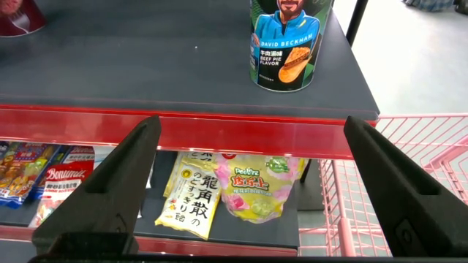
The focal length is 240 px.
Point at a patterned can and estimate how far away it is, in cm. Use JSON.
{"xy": [288, 20], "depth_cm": 18.5}
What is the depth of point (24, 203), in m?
0.609
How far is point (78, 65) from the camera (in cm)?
27.9
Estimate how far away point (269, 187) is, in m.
0.479
